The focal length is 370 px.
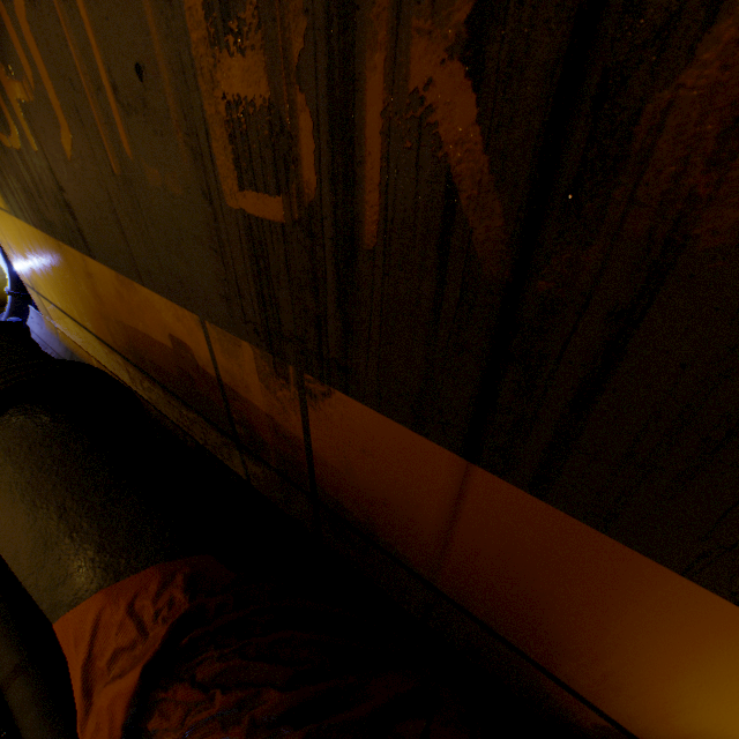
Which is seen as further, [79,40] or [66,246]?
[66,246]

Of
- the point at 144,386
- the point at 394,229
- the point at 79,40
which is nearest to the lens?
the point at 394,229

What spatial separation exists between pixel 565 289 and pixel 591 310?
0.24 ft

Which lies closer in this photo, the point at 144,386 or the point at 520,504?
the point at 520,504

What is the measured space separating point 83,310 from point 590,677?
4603 mm

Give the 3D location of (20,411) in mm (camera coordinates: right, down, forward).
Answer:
(-1652, 199, 1748)

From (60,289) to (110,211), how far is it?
7.51 feet

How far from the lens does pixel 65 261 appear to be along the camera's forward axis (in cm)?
318

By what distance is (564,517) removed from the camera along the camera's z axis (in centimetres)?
118

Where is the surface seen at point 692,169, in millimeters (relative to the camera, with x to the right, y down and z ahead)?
(555, -345, 636)

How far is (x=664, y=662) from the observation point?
122 centimetres

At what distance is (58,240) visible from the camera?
3.01 m

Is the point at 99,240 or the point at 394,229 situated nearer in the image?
the point at 394,229

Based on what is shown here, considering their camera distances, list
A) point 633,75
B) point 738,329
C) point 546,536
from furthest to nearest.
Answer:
1. point 546,536
2. point 738,329
3. point 633,75

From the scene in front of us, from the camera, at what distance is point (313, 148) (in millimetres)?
1084

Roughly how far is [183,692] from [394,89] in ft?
5.91

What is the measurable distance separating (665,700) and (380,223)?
1.90m

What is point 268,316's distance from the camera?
1664 mm

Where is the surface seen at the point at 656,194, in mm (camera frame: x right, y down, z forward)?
(527, -322, 679)

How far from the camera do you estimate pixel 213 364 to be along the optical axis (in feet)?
7.56

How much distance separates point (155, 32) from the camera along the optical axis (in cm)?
125

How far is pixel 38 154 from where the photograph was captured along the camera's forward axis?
7.81 ft

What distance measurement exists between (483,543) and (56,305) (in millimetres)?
5112
